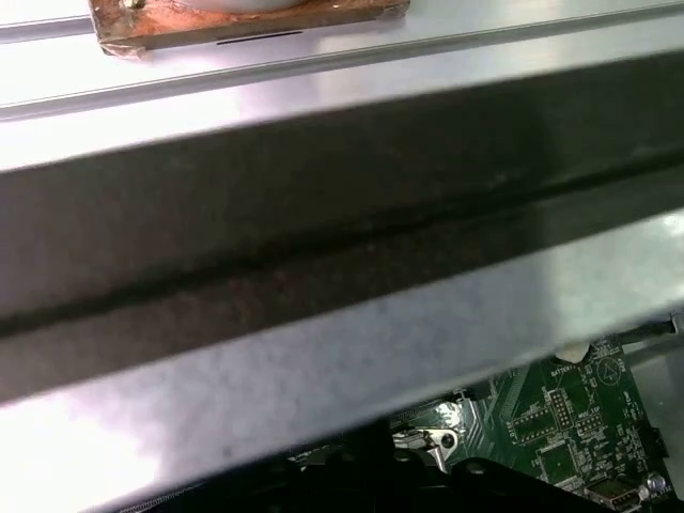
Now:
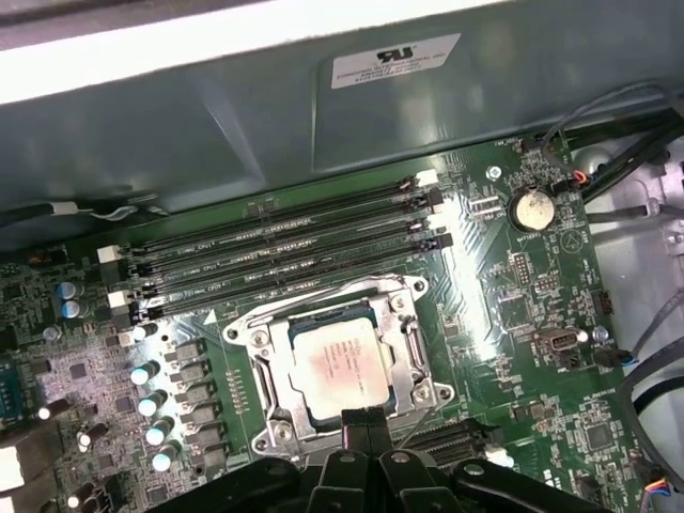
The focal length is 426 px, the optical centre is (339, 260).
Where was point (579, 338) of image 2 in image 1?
[641, 496]
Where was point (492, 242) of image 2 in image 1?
[524, 378]
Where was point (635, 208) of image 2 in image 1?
[660, 324]
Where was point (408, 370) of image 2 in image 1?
out of view
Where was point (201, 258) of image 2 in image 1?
hidden
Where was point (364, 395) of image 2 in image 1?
out of view
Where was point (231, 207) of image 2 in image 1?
hidden
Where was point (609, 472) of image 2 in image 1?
out of view
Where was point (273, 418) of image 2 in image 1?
out of view
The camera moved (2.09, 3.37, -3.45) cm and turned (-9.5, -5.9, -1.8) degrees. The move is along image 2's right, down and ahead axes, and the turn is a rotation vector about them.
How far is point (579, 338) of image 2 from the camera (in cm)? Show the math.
Match in image 1: (641, 496)
Lens distortion: small
Corrected for the turn = (641, 496) rotated by (9.5, 5.9, 1.8) degrees = (678, 435)
Parallax in x = 678 - 579 = 99 px
Pixels from centre = 678 - 339 = 339 px
Depth = (focal length * move right - pixels from centre * move ahead) / parallax = (426 * 2.09 - 339 * (-3.45)) / 99 = (890.34 - (-1169.55)) / 99 = 2059.89 / 99 = 20.8 cm
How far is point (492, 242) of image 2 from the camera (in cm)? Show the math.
Match in image 1: (524, 378)
Lens distortion: small
Corrected for the turn = (524, 378) rotated by (9.5, 5.9, 1.8) degrees = (569, 315)
Parallax in x = 569 - 492 = 77 px
Pixels from centre = 569 - 339 = 230 px
Depth = (focal length * move right - pixels from centre * move ahead) / parallax = (426 * 2.09 - 230 * (-3.45)) / 77 = (890.34 - (-793.5)) / 77 = 1683.84 / 77 = 21.9 cm
